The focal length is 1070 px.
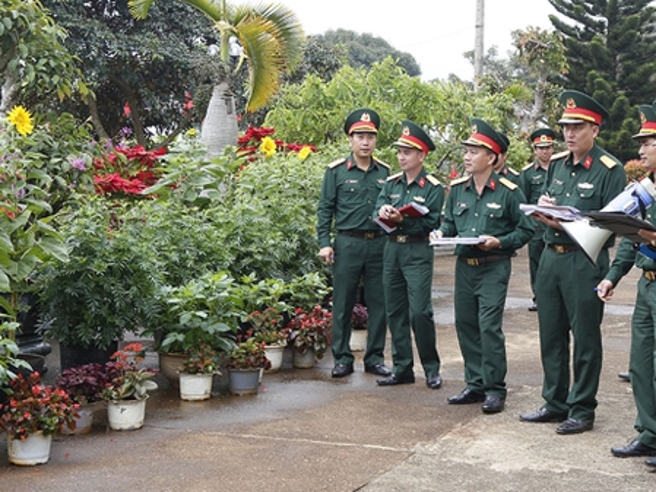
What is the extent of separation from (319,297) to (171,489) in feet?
13.0

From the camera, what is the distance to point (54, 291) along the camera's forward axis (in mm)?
6827

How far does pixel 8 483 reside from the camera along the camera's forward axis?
16.6ft

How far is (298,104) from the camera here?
1430 cm

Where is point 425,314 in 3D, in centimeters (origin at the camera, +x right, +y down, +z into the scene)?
(68, 47, 736)

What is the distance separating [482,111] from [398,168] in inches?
89.1

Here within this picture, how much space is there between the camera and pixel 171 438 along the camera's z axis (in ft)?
19.7

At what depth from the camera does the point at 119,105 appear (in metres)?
26.0

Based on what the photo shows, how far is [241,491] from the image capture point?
4.97m

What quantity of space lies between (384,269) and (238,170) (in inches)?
145

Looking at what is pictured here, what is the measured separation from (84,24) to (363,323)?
53.0 ft

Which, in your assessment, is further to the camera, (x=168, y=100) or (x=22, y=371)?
(x=168, y=100)

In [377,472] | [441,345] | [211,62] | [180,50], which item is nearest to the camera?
[377,472]

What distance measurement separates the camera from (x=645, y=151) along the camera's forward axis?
5497 millimetres

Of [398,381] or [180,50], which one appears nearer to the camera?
[398,381]

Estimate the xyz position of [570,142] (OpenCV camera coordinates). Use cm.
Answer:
(141, -60, 623)

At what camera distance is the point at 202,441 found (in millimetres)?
5928

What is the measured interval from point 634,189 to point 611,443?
1506 millimetres

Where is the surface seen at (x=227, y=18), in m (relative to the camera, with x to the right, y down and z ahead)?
(-1.16, -2.63, 12.40)

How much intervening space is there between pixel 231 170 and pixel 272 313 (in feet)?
7.68

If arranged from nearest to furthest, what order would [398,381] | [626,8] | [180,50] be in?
[398,381] < [180,50] < [626,8]

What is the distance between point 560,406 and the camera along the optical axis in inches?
254

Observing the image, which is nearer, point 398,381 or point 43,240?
point 43,240
